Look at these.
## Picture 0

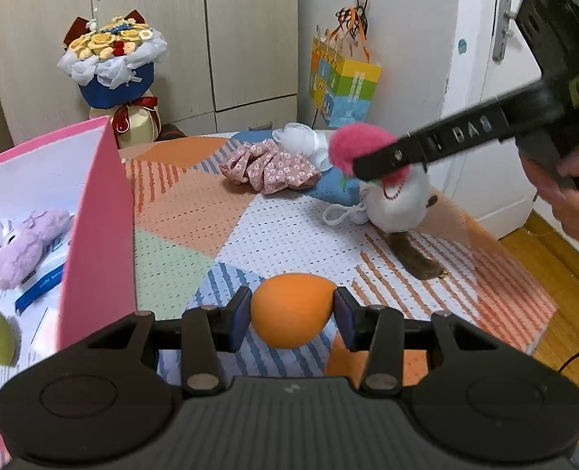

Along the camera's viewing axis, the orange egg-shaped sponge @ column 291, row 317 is 13 cm out.
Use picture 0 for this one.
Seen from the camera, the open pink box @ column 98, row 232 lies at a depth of 17 cm.
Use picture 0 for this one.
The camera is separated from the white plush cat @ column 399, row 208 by 27 cm.
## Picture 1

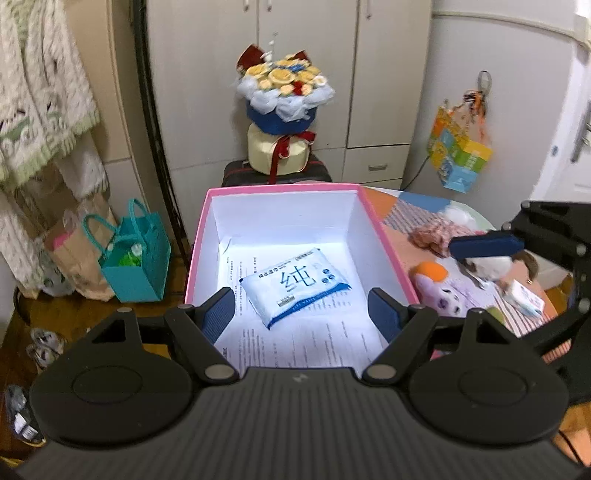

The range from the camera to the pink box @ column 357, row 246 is 37 cm.
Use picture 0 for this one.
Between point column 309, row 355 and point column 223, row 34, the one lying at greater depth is point column 223, row 34.
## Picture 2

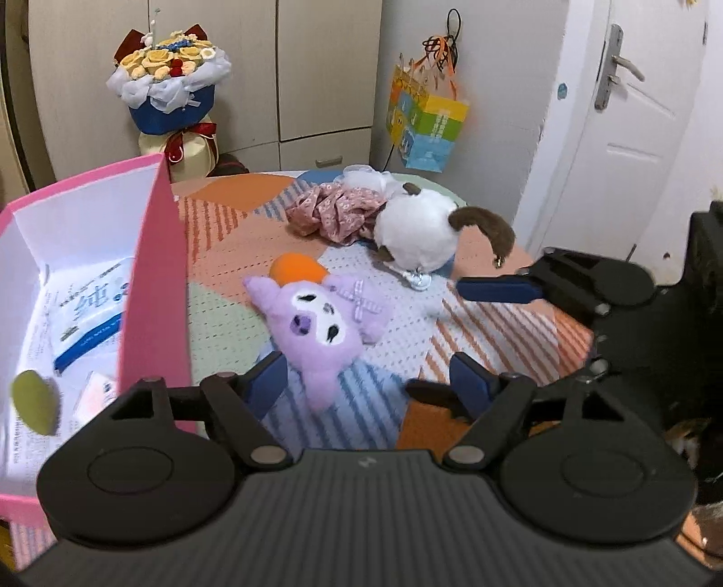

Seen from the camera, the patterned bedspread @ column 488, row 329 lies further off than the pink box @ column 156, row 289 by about 10 cm.
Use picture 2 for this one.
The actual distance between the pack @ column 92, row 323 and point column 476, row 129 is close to 80 cm.
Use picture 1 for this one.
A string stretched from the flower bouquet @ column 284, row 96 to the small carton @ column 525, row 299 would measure 67 cm.
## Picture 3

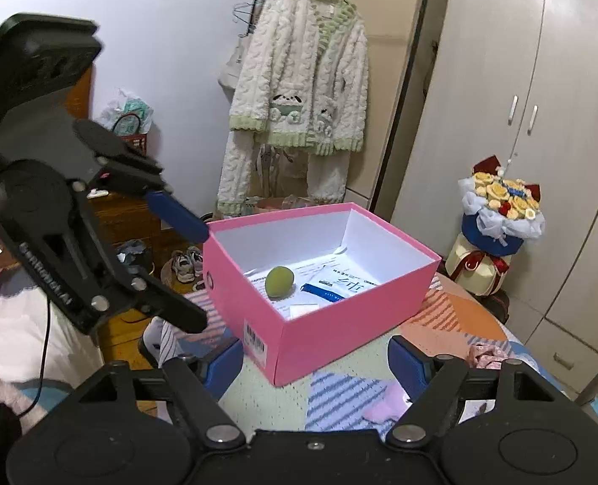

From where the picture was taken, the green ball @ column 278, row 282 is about 45 cm away.
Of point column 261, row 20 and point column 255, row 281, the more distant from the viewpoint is point column 261, row 20.
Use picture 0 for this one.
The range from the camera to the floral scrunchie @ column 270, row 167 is 30 cm.
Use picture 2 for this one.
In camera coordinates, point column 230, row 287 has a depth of 29 cm.
